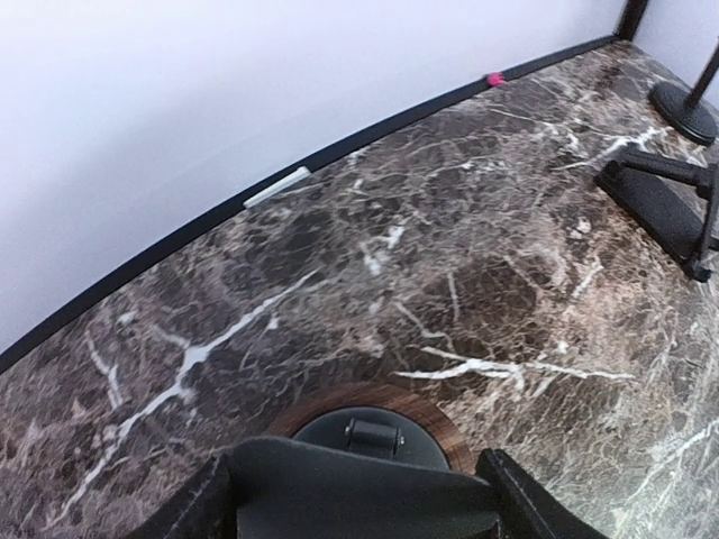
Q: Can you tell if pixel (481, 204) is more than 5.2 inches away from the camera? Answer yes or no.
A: yes
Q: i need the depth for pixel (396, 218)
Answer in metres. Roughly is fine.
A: 0.28
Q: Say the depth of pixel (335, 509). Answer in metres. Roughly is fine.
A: 0.08
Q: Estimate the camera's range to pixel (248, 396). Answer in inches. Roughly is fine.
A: 9
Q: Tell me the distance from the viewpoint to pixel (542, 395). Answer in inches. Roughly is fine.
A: 8
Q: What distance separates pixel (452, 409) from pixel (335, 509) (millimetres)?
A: 152
